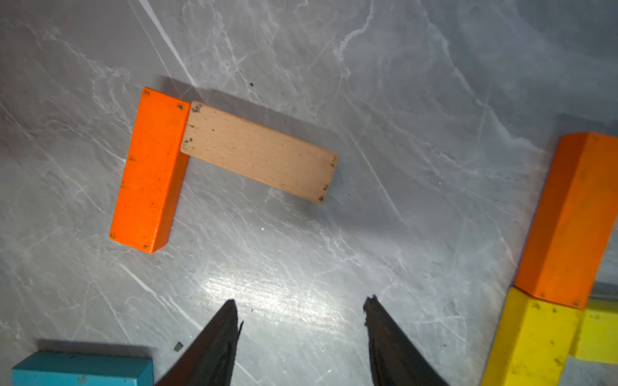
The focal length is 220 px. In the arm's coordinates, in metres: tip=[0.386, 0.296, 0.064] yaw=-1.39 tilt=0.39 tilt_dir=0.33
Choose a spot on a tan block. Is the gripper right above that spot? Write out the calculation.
Tan block: at (260, 151)
Spot straight below the gripper: (308, 265)
Gap right in the image ≈ -0.027 m
Gap up in the image ≈ 0.068 m
Image right, in the arm's axes = (cos(yaw), sin(yaw)) = (cos(-1.39), sin(-1.39)) = (0.180, -0.984)
Image up, in the arm's axes = (-sin(yaw), cos(yaw)) = (0.984, 0.180)
Move = gap right × image right + gap up × image up = -0.027 × (0.180, -0.984) + 0.068 × (0.984, 0.180) = (0.062, 0.039) m
Target = tip + move = (0.386, 0.296) + (0.062, 0.039) = (0.448, 0.335) m
Length of the move = √(0.062² + 0.039²) = 0.073 m
Lined up (within 0.02 m)? 0.073 ≥ 0.02, so no
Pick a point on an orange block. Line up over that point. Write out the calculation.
Orange block: at (150, 170)
Spot straight below the gripper: (308, 265)
Gap right in the image ≈ -0.093 m
Gap up in the image ≈ 0.058 m
Image right, in the arm's axes = (cos(yaw), sin(yaw)) = (cos(-1.39), sin(-1.39)) = (0.180, -0.984)
Image up, in the arm's axes = (-sin(yaw), cos(yaw)) = (0.984, 0.180)
Move = gap right × image right + gap up × image up = -0.093 × (0.180, -0.984) + 0.058 × (0.984, 0.180) = (0.040, 0.102) m
Target = tip + move = (0.386, 0.296) + (0.040, 0.102) = (0.426, 0.398) m
Length of the move = √(0.040² + 0.102²) = 0.110 m
Lined up already (within 0.02 m)? 0.110 ≥ 0.02, so no
